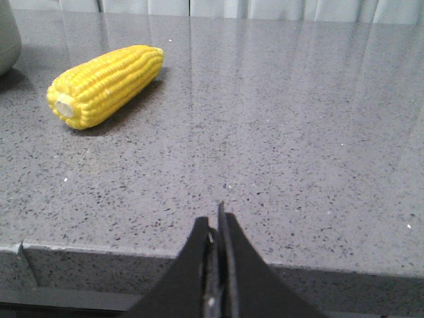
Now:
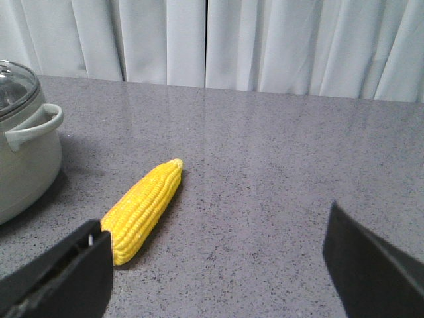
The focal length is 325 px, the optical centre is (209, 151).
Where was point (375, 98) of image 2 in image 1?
[373, 22]
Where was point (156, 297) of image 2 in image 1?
[131, 155]
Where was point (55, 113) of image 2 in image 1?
out of view
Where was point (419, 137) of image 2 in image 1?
out of view
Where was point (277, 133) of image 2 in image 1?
[271, 43]
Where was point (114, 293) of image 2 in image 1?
[78, 153]
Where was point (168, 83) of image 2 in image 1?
[149, 13]
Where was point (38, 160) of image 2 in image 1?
out of view
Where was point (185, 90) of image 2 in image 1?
[168, 17]
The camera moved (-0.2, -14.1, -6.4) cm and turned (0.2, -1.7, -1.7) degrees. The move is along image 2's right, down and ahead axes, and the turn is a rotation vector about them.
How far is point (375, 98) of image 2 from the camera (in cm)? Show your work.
Match in image 1: (373, 22)
Lens distortion: small
With the camera's turn undone = (373, 22) rotated by (-0.2, 1.7, 1.7) degrees = (389, 26)
Disparity in y = 26 - 98 = -72 px
Pixels from centre = 26 - 151 = -125 px
Depth = (focal length * move down - pixels from centre * move ahead) / disparity = (325 * (-14.1) - (-125) * (-6.4)) / (-72) = (-4582.5 - 800) / (-72) = -5382.5 / (-72) = 74.8 cm
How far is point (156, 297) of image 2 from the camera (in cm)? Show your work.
Match in image 1: (131, 155)
Lens distortion: small
With the camera's turn undone = (131, 155) rotated by (-0.2, 1.7, 1.7) degrees = (141, 154)
Disparity in y = 154 - 297 = -143 px
Pixels from centre = 154 - 151 = 3 px
Depth = (focal length * move down - pixels from centre * move ahead) / disparity = (325 * (-14.1) - 3 * (-6.4)) / (-143) = (-4582.5 - (-19.2)) / (-143) = -4563.3 / (-143) = 31.9 cm
